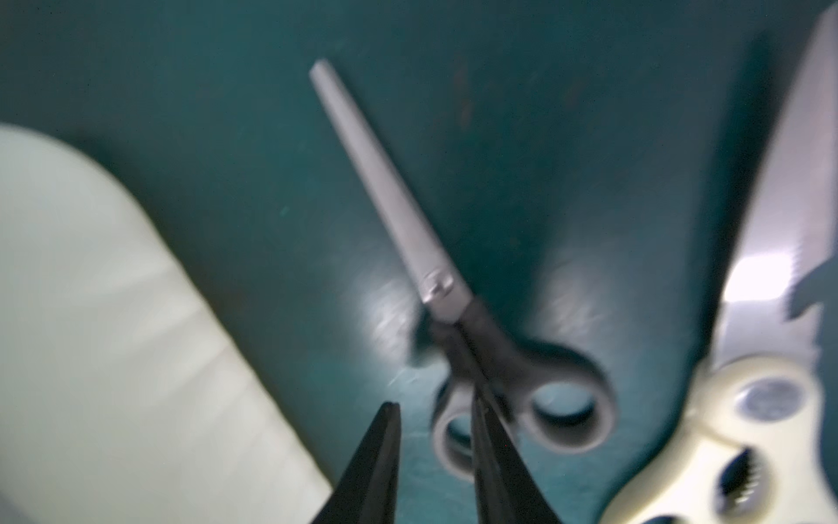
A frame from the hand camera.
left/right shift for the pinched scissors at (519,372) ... right: 29 millimetres
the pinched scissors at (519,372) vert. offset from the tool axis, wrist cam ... up: 11 millimetres
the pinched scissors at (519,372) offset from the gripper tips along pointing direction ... 12 millimetres
